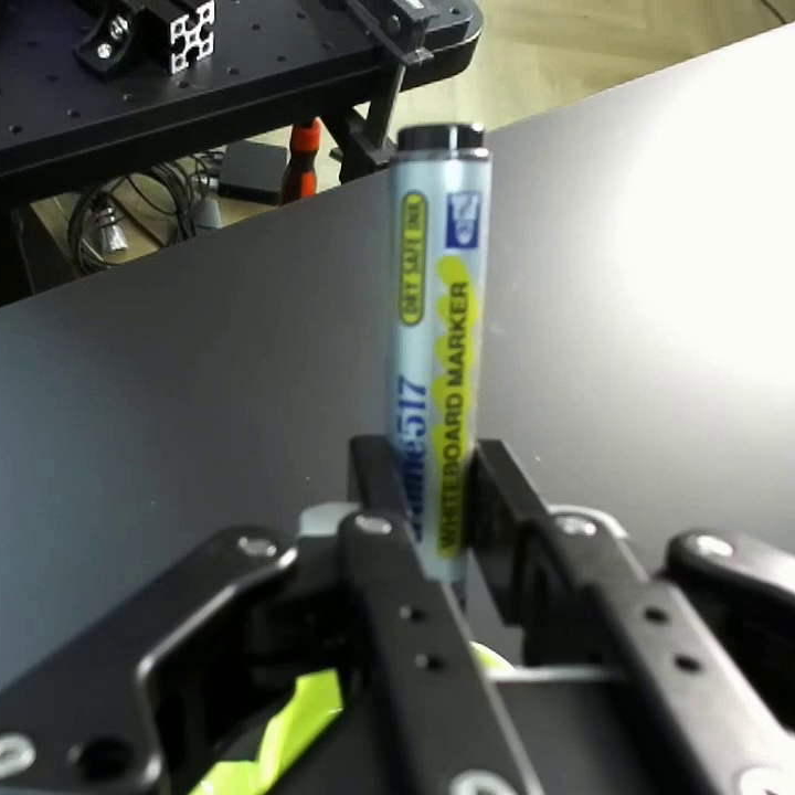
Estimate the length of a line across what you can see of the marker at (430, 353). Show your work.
True size: about 1.7 cm
Edges: (391, 352), (479, 356)
Size in pixels = sqrt((479 - 391)^2 + (356 - 352)^2) = 88 px
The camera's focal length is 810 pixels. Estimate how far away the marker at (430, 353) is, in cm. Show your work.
Depth = focal length * true size / size in pixels = 810 * 1.7 / 88 = 15.6 cm
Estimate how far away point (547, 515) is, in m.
0.133
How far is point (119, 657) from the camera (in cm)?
9.6
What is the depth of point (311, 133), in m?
0.567
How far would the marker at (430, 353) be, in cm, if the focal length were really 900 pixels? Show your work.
Depth = focal length * true size / size in pixels = 900 * 1.7 / 88 = 17.4 cm
